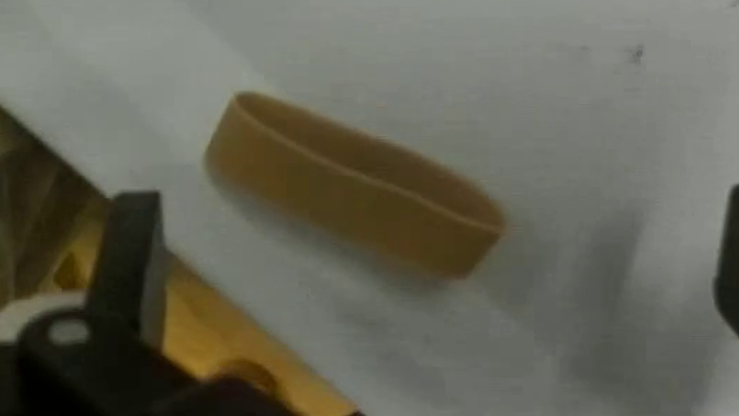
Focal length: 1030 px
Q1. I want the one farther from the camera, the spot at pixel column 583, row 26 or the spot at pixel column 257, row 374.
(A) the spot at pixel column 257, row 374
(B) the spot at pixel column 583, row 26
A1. (A) the spot at pixel column 257, row 374

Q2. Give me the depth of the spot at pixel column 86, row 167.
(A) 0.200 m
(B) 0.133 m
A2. (A) 0.200 m

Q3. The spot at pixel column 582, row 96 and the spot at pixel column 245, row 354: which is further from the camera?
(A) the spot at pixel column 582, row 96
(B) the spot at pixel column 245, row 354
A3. (B) the spot at pixel column 245, row 354

